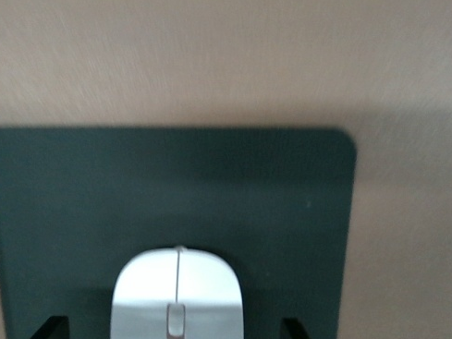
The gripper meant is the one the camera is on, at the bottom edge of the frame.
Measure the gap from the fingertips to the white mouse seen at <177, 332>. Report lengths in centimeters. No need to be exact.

1 cm.

